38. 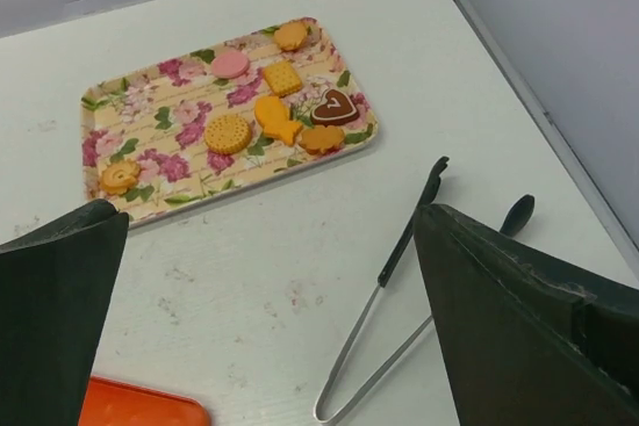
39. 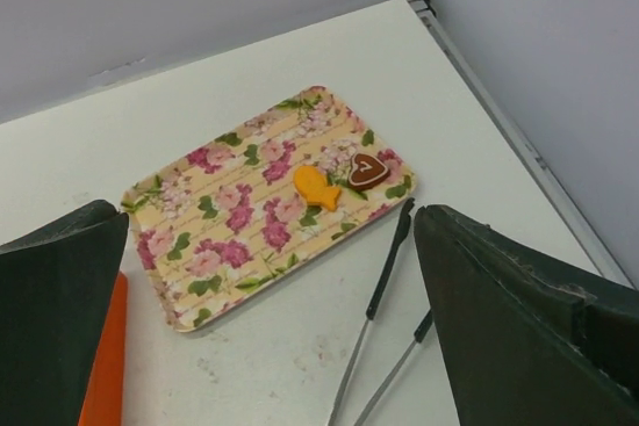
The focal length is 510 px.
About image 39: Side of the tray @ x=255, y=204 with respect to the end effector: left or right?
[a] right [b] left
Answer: b
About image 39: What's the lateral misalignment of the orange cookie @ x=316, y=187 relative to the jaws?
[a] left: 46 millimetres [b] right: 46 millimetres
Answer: b
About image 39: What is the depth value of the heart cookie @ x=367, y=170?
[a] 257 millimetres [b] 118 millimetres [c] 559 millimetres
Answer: c
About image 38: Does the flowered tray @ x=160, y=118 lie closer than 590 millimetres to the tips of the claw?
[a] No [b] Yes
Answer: b
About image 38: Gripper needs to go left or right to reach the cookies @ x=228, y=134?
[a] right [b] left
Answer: b
